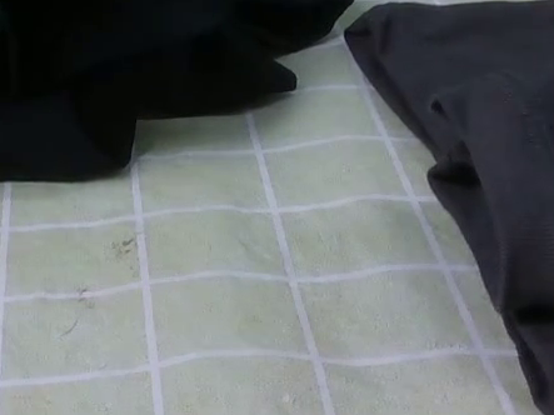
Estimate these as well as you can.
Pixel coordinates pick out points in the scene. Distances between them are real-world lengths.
From pixel x=6, y=149 to pixel x=135, y=51 it is 6.0 centimeters.
The 3D distance between pixel x=397, y=249 and pixel x=261, y=108 comes to 10.1 centimeters.
With pixel x=99, y=331 set to zero depth, pixel x=214, y=135 sits at 9.7 centimeters.
